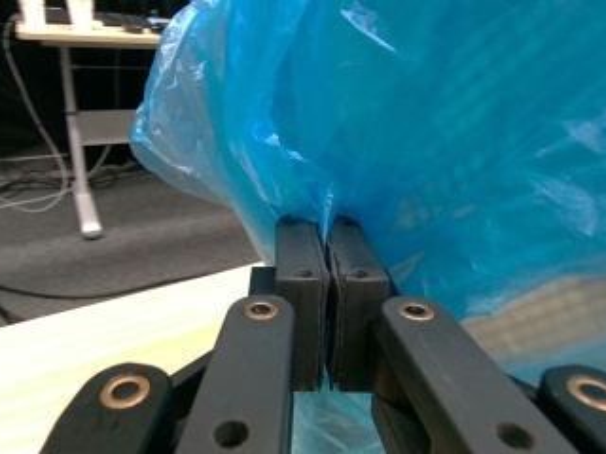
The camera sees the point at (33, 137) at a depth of 71.1 in.
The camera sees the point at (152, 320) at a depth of 14.1 in.
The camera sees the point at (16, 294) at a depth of 49.1 in.
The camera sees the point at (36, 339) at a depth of 12.5 in.
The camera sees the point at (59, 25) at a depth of 50.4 in.
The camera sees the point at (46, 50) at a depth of 61.7 in.
